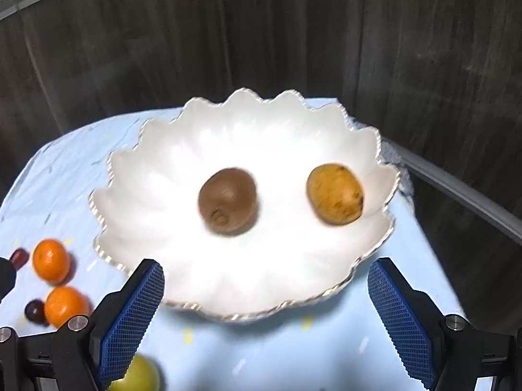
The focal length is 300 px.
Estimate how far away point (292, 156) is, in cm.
35.4
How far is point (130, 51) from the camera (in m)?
0.54
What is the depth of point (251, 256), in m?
0.26
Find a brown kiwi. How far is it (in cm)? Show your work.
Pixel: (227, 201)
Edge pixels: (227, 168), (227, 233)
Size in the image = 233 - 168 = 65 px
Real size ≈ 6.0 cm
Depth = focal length × real size / size in the image = 300 × 6.0 / 65 = 27.7 cm
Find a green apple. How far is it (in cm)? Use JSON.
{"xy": [136, 390], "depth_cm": 14.9}
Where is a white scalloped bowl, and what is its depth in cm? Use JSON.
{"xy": [294, 259], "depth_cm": 25.7}
